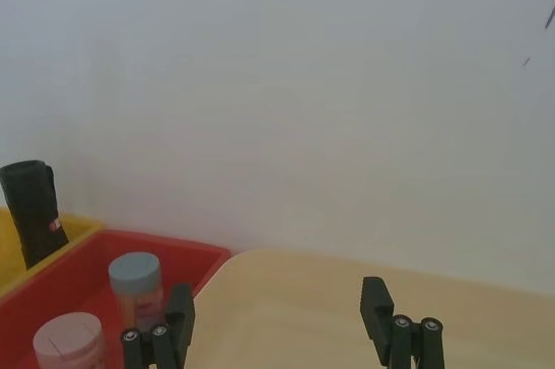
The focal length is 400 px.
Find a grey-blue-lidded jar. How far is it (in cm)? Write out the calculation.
Location: (134, 273)
Edge pixels: (116, 294), (162, 288)
Size in pixels = sqrt((162 - 116)^2 + (294 - 288)^2) = 46 px
Real size ≈ 4.4 cm
Distance = focal length * real size / size in pixels = 400 * 4.4 / 46 = 38.3 cm
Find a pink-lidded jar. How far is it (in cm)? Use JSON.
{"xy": [69, 344], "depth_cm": 29.6}
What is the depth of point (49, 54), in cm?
44.7
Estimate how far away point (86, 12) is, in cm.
41.4
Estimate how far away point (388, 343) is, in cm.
14.5
